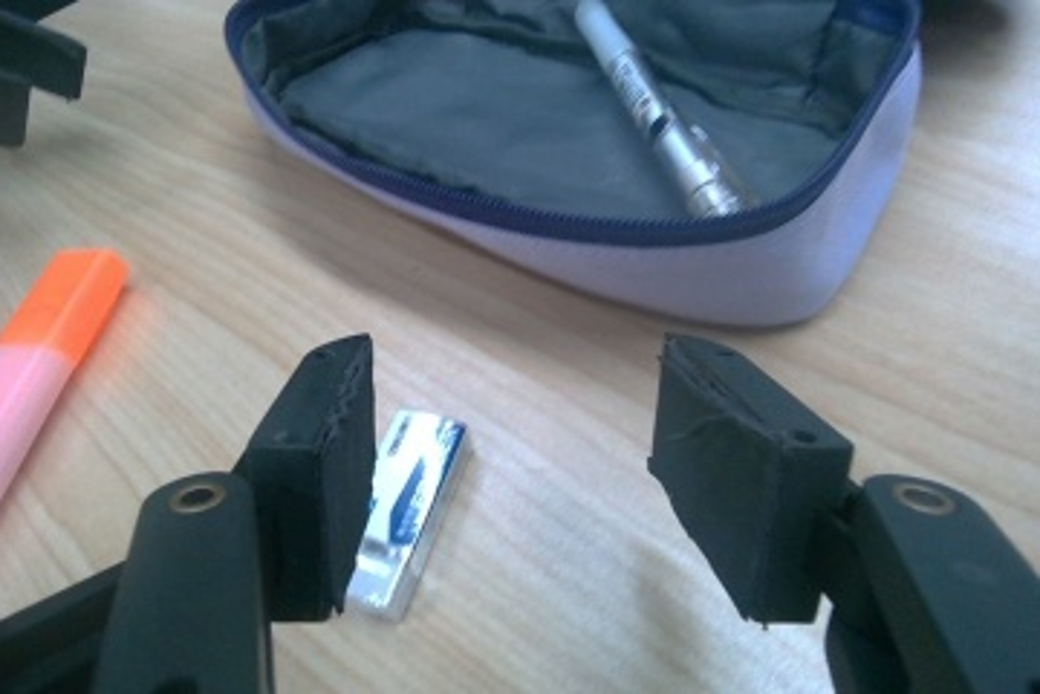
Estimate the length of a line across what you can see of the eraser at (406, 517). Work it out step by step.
Actual size ≈ 4.4 cm
Endpoints: (384, 618), (430, 415)
Size in the image = √((430 − 384)² + (618 − 415)²) = 208 px
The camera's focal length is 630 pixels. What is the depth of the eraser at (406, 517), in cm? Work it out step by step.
Depth = focal length × actual size ÷ size in the image = 630 × 4.4 ÷ 208 = 13.3 cm
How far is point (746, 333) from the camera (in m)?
0.157
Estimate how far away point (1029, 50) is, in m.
0.206
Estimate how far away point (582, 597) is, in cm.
12.5
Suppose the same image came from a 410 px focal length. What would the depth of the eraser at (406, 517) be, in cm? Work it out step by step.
Depth = focal length × actual size ÷ size in the image = 410 × 4.4 ÷ 208 = 8.7 cm
